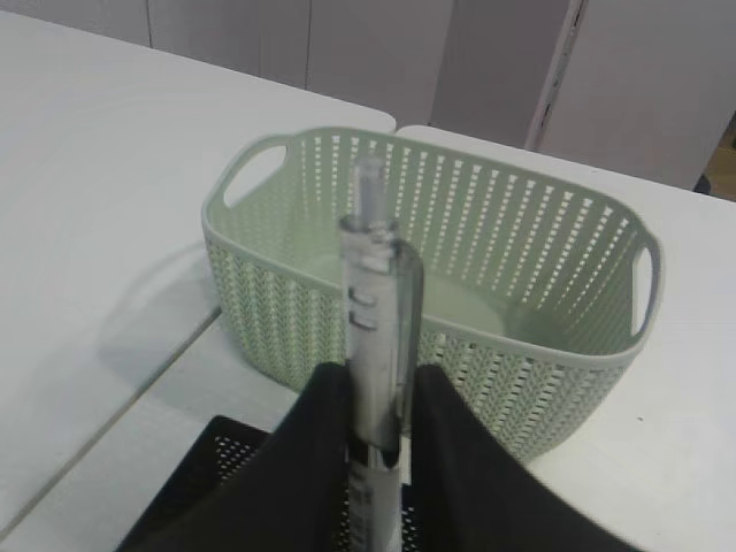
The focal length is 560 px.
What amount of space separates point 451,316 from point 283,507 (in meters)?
0.30

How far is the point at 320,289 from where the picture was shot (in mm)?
235

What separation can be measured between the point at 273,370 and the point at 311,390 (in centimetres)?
20.0

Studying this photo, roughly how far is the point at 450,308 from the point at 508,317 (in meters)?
0.04

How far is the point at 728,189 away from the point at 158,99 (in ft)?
7.89

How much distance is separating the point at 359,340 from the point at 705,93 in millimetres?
1418

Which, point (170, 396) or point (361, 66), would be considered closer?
point (170, 396)

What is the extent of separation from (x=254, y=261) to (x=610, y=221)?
0.664ft

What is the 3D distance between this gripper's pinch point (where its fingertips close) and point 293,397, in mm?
189

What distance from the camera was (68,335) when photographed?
1.055ft

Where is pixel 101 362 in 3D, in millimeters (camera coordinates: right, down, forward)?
(-144, 57, 308)

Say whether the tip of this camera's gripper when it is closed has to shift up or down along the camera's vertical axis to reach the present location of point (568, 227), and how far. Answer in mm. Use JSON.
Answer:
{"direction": "up", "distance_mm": 50}

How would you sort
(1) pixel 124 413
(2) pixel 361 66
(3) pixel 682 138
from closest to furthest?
(1) pixel 124 413 < (3) pixel 682 138 < (2) pixel 361 66

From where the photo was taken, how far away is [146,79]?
2.088ft

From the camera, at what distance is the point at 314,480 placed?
7.7 cm

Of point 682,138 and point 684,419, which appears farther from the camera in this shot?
point 682,138

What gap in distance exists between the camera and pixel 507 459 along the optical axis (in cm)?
8.3

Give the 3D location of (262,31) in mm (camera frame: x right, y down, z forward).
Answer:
(-273, -581, 1466)

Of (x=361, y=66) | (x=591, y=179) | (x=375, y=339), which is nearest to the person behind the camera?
(x=375, y=339)

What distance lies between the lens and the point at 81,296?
0.35 meters

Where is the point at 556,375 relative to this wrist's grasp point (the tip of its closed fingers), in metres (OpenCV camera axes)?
(0.070, 0.014, 0.100)

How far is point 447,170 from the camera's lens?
1.176 ft

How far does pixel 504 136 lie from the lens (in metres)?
1.47

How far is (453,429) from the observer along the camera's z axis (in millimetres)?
90

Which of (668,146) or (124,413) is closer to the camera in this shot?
(124,413)

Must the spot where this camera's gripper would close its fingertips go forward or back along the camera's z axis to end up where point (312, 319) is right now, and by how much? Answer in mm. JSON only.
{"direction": "forward", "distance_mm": 129}

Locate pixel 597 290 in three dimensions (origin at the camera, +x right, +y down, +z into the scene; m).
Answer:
(0.131, 0.019, 0.326)
